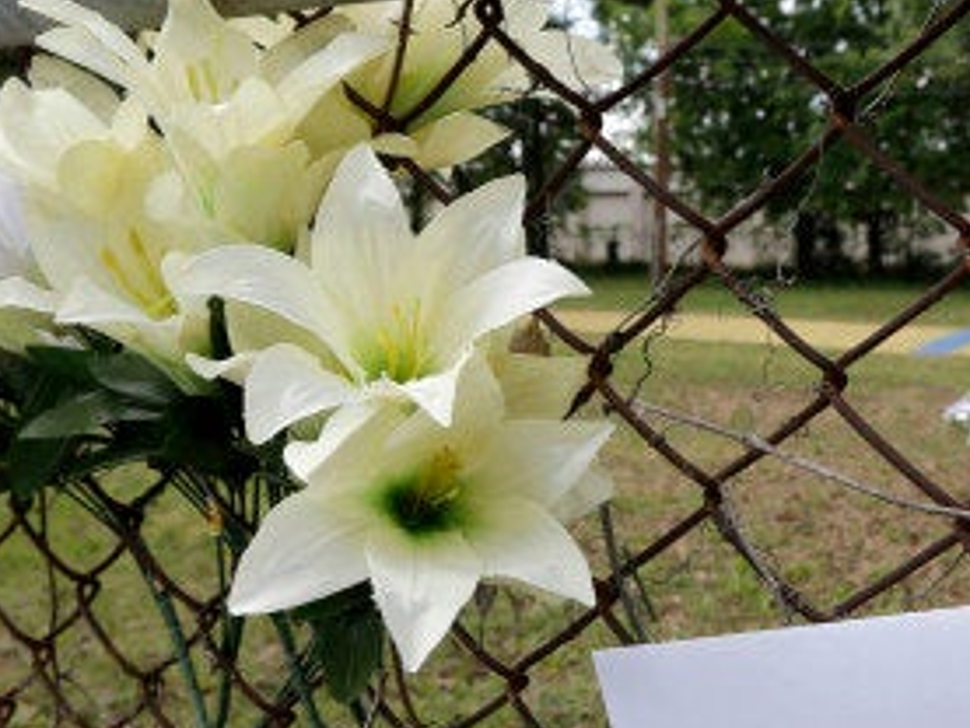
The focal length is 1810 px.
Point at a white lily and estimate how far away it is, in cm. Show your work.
Location: (383, 299)
Edge pixels: (204, 369), (523, 243)
Size in the image = sqrt((523 - 204)^2 + (369 - 243)^2) = 343 px
Actual size: about 8.9 cm
Depth = focal length * actual size / size in the image = 1810 * 8.9 / 343 = 47.0 cm
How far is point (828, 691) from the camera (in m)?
0.482
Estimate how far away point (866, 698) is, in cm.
47.7
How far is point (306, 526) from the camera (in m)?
0.451
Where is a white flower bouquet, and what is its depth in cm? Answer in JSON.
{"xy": [183, 313], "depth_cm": 48.4}
